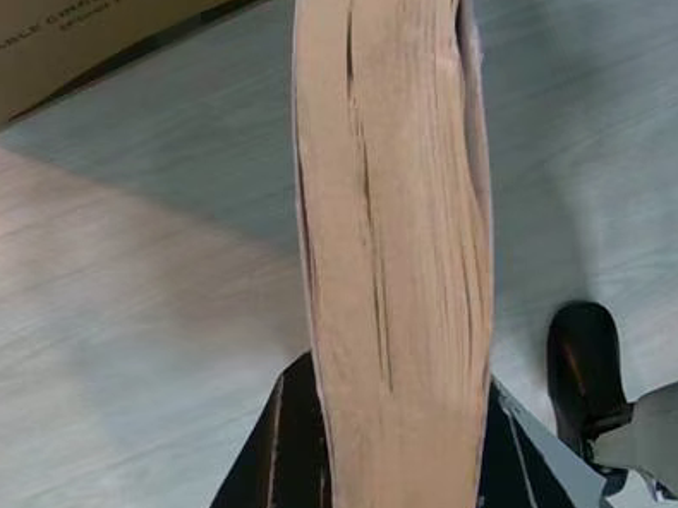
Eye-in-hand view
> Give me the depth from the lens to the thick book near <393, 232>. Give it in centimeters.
Somewhere near 7.0 centimeters.
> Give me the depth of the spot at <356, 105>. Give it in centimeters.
Somewhere near 7.2 centimeters.
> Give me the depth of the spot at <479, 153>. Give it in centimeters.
Somewhere near 7.2 centimeters.
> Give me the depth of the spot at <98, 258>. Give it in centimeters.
Somewhere near 64.0 centimeters.
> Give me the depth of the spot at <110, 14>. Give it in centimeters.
Somewhere near 48.4 centimeters.
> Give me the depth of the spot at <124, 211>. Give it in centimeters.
Somewhere near 64.1 centimeters.
